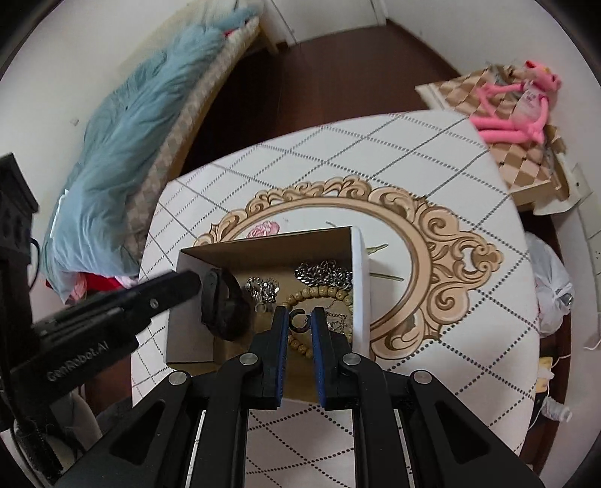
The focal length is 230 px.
The camera's distance to the dark watch @ [222, 307] is greater than its distance to the spot at pixel [272, 380] by 0.14 metres.
Seen from the camera, the bed @ [127, 142] lies at a depth of 0.42 metres.
The distance of the dark watch @ [222, 307] from the open cardboard box @ [358, 277] is about 0.13 metres.
The camera's distance to the spot at pixel [290, 350] comes out to 0.21 metres.
The open cardboard box @ [358, 277] is at a depth of 0.14 metres.
In camera coordinates, the spot at pixel [244, 282] has a depth of 0.25 metres.
The z-distance from the camera to the spot at pixel [210, 143] is 1.23 metres.
